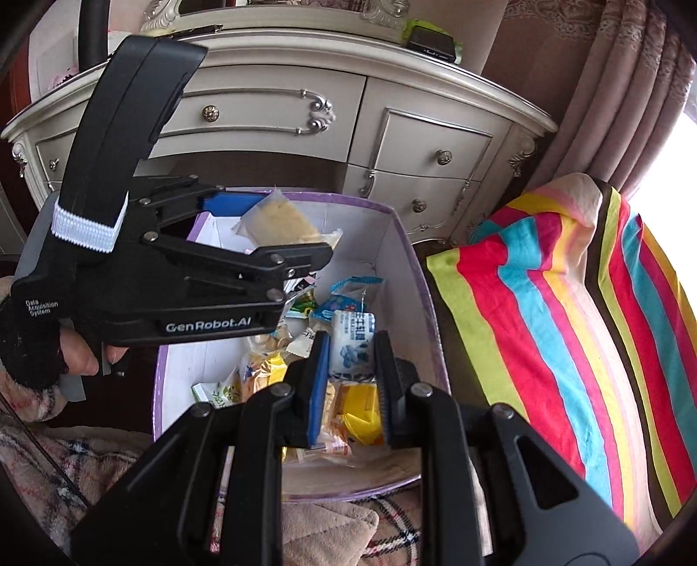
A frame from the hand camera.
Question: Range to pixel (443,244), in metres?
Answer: about 0.602 m

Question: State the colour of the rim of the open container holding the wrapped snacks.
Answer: The rim is purple.

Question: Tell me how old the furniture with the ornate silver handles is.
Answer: I can't tell its age from the photo.

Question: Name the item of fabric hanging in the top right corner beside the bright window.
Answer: It is a curtain.

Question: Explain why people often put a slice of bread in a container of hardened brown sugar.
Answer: The sugar absorbs moisture from the bread and becomes soft again.

